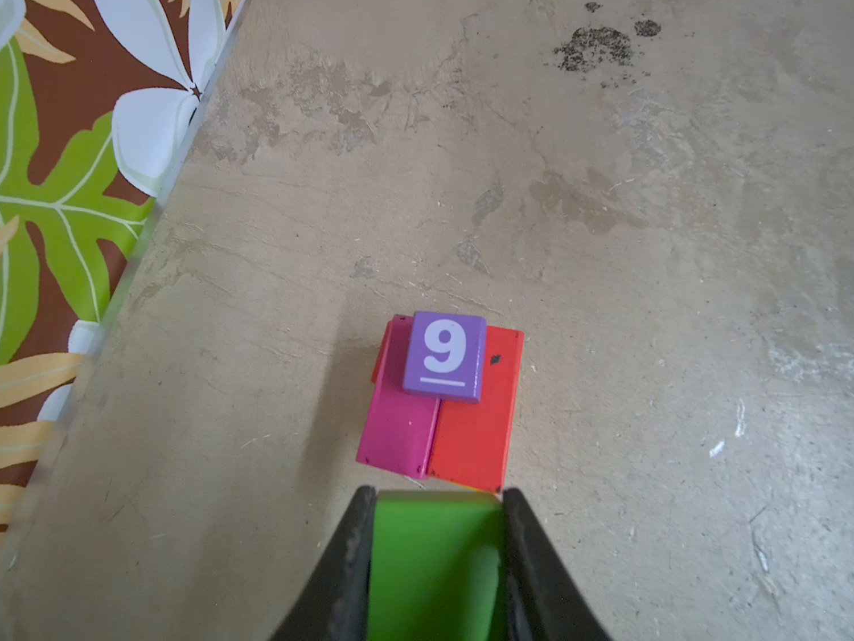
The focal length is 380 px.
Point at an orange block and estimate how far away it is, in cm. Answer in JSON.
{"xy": [468, 459], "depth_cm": 14.6}
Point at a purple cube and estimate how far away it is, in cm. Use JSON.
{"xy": [449, 335], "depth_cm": 14.9}
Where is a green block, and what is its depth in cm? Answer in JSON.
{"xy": [438, 542], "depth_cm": 8.4}
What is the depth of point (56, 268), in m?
0.271
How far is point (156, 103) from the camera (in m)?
0.338
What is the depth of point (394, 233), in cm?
26.2
